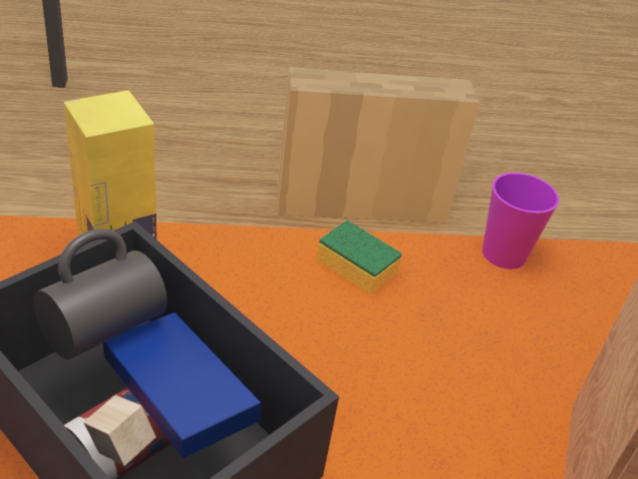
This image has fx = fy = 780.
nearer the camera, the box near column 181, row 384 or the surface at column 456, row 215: The box near column 181, row 384
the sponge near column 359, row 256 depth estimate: 94.6 cm
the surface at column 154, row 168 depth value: 83.3 cm
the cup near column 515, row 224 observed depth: 95.8 cm
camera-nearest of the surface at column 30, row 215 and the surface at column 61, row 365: The surface at column 61, row 365
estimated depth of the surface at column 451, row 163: 224.7 cm
